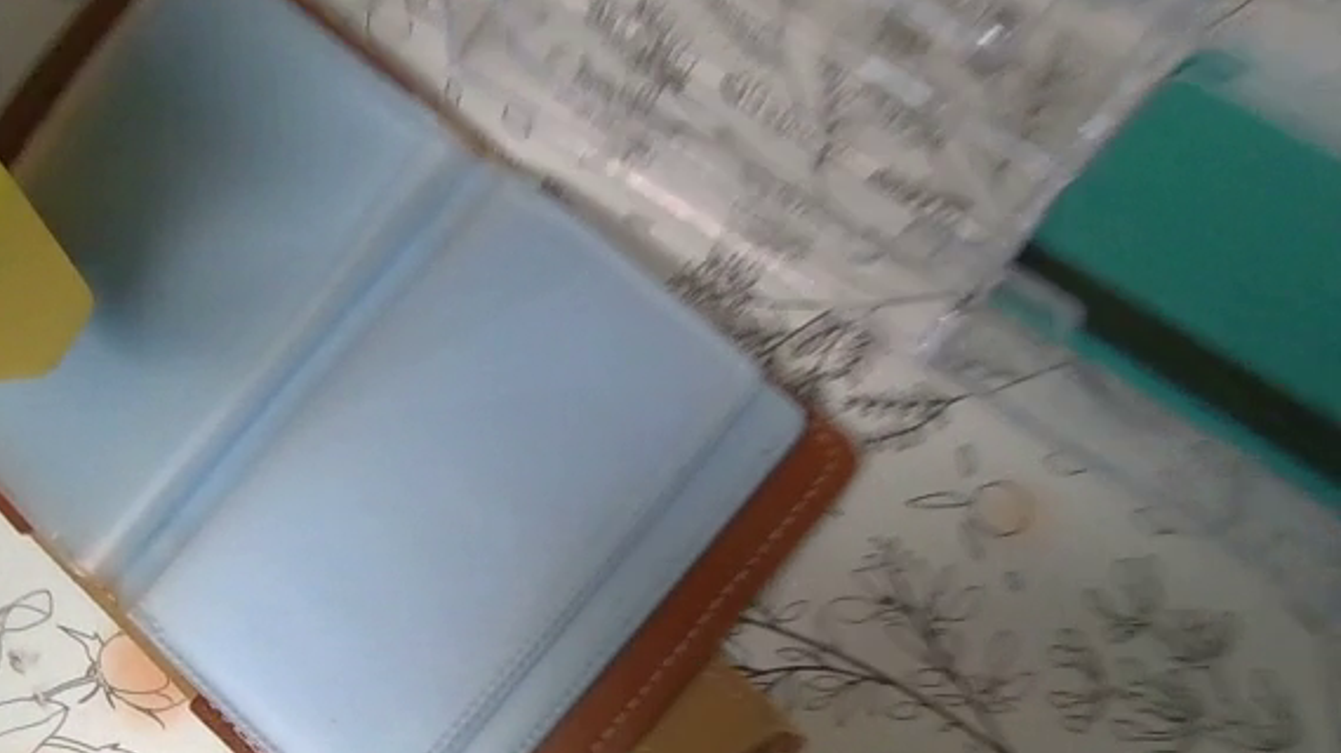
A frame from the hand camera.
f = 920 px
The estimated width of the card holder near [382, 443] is 0.100 m.
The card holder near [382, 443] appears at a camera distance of 0.153 m.
